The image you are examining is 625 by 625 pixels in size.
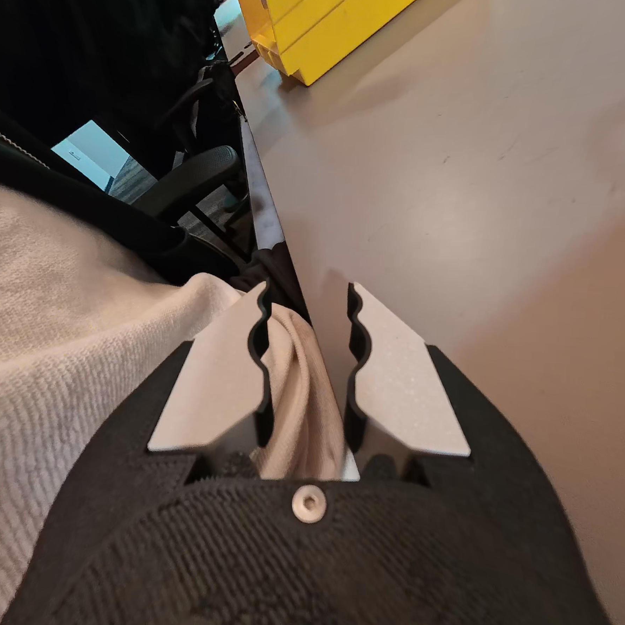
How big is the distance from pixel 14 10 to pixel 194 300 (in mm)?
310

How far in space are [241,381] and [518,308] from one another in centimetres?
13.8

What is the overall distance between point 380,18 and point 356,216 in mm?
322

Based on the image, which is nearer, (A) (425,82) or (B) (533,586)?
(B) (533,586)

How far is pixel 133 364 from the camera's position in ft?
0.550

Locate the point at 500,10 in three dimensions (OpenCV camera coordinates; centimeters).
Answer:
(17.8, -28.9, 26.6)

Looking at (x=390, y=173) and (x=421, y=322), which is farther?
(x=390, y=173)

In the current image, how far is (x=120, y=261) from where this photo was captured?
25.1 cm

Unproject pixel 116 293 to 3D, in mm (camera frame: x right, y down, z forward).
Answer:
(-149, -14, 214)

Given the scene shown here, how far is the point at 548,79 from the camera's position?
0.200m

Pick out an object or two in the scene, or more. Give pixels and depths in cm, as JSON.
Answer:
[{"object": "chair", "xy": [193, 182], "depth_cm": 35.7}, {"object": "bin", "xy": [338, 18], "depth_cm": 33.1}]

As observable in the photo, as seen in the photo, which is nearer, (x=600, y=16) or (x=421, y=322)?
(x=421, y=322)

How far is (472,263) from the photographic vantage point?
0.163m

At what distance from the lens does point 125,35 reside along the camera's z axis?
30.8 centimetres

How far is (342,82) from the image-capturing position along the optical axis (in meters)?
0.350

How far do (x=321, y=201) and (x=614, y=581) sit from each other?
0.865 ft

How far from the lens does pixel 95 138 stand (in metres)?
3.474

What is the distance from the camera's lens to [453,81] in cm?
24.9
